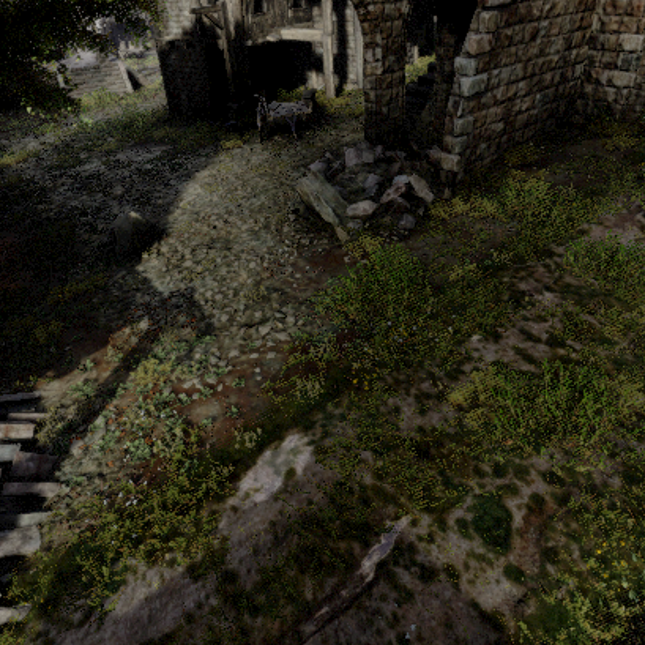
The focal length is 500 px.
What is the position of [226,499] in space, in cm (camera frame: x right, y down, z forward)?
(-121, 222, 654)

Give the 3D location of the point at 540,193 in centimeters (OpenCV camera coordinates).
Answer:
(499, -298, 1130)

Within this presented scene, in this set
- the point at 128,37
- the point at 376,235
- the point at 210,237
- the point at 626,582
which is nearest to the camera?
the point at 626,582

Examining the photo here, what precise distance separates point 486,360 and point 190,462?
4.59 metres

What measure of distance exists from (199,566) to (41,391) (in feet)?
15.3

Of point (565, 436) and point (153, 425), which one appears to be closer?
point (565, 436)

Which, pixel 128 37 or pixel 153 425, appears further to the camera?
pixel 128 37

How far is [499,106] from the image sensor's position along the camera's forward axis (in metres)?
11.8

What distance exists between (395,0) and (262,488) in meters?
12.1

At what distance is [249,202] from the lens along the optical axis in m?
13.4

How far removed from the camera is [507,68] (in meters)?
11.3

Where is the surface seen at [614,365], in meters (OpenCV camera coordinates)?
(4.23, 0.60, 7.24)

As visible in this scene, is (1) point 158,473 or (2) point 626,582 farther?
(1) point 158,473

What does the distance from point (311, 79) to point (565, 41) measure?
14.6 m

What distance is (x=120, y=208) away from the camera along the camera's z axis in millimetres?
14513

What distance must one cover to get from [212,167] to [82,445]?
11.0m

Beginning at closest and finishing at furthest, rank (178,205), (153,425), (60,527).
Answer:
1. (60,527)
2. (153,425)
3. (178,205)

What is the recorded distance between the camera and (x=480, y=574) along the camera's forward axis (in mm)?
5403

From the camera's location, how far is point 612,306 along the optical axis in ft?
26.7

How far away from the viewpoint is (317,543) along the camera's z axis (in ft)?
19.3

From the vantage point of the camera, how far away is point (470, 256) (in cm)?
994

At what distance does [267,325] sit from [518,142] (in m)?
8.65

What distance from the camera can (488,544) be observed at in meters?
5.63
